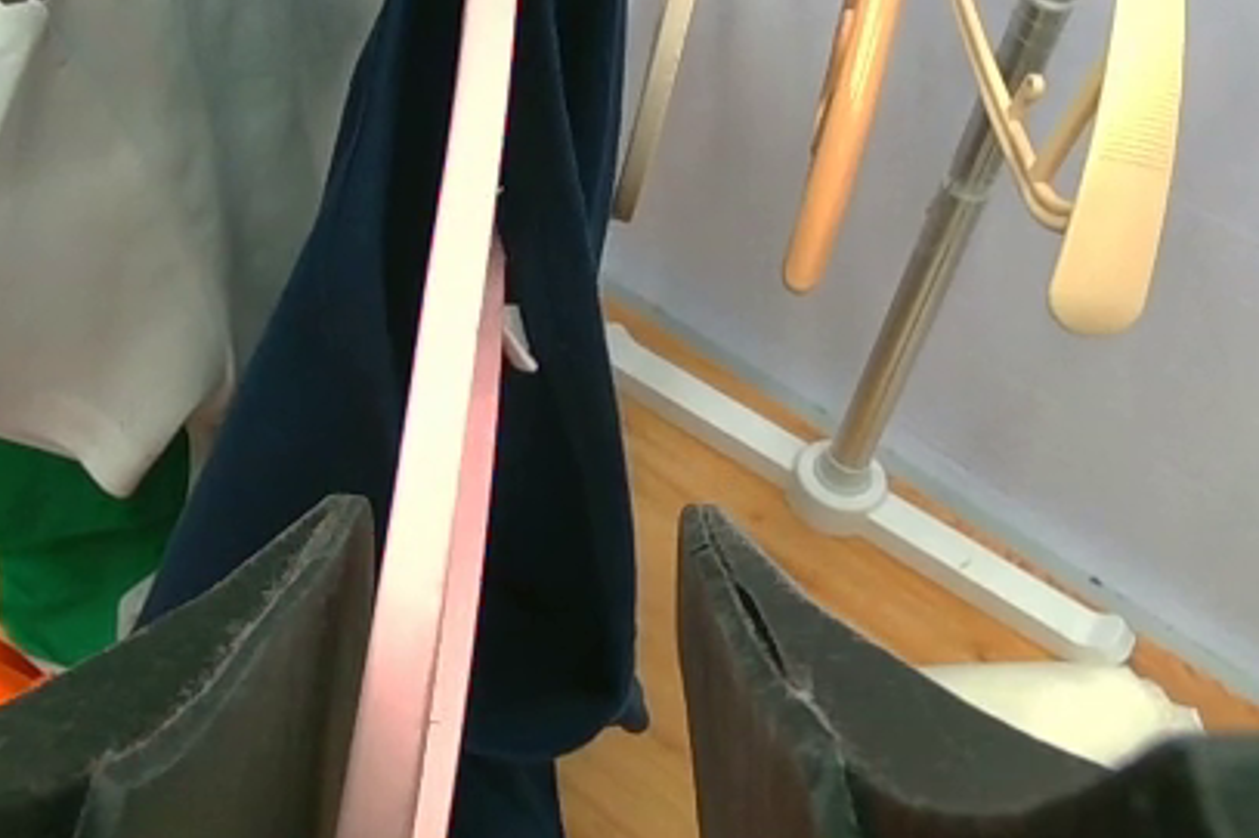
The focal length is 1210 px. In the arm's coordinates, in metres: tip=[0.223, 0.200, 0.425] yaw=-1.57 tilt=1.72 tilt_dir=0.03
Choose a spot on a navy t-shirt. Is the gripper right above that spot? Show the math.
Navy t-shirt: pixel (570, 199)
Spot straight below the gripper: below the image
Gap right in the image ~ 0.007 m
Gap up in the image ~ 0.098 m
Image right, in the arm's axes = (cos(yaw), sin(yaw)) = (cos(-1.57), sin(-1.57)) = (0.001, -1.000)
Image up, in the arm's axes = (-sin(yaw), cos(yaw)) = (1.000, 0.001)
Move = gap right * image right + gap up * image up = 0.007 * (0.001, -1.000) + 0.098 * (1.000, 0.001) = (0.098, -0.007) m
Goal = tip + move = (0.223, 0.200) + (0.098, -0.007) = (0.321, 0.193) m
Length of the move = sqrt(0.098**2 + (-0.007)**2) = 0.098 m
Lined up (within 0.02 m)? 0.098 >= 0.02, so no
